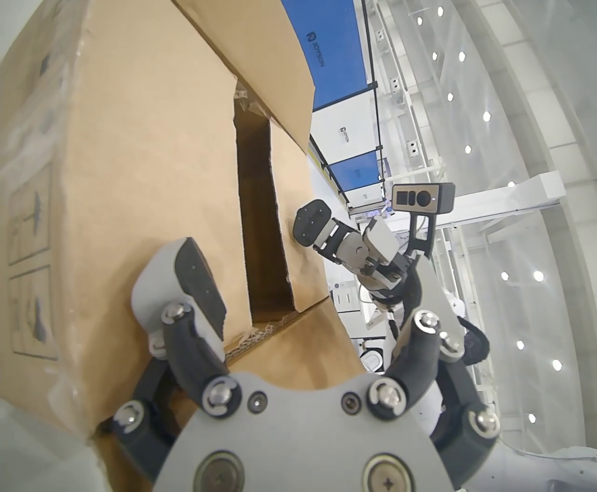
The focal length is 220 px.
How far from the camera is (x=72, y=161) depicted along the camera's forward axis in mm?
80

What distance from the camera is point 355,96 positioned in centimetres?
278.4

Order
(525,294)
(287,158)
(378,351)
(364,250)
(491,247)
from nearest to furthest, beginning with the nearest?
(364,250) → (287,158) → (378,351) → (525,294) → (491,247)

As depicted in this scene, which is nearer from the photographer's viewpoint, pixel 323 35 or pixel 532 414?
pixel 323 35

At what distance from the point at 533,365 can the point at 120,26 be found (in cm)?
886.1

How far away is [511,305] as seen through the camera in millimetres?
6389

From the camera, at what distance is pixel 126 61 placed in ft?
0.33

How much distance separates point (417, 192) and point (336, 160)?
4.35 m

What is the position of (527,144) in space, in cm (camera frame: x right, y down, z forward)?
(657.0, -300.1, 604.0)

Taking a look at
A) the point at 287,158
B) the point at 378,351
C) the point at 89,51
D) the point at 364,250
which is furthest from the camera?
the point at 378,351

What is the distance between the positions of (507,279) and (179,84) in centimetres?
921.6

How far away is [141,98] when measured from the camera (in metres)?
0.11

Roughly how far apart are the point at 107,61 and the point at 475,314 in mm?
9335

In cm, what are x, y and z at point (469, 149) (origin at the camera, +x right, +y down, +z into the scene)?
(540.6, -316.7, 705.5)

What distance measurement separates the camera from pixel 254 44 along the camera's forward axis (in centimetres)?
21.1

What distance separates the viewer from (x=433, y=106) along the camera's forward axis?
7051 mm

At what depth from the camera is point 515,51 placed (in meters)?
4.97

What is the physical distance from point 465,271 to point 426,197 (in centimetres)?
904.5

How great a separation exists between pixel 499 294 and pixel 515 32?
24.280ft

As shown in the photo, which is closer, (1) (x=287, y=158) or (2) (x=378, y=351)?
(1) (x=287, y=158)

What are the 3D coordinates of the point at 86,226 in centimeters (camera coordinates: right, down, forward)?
(-8.7, -0.8, 8.4)

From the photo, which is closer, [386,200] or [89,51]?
[89,51]

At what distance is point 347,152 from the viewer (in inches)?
158.63
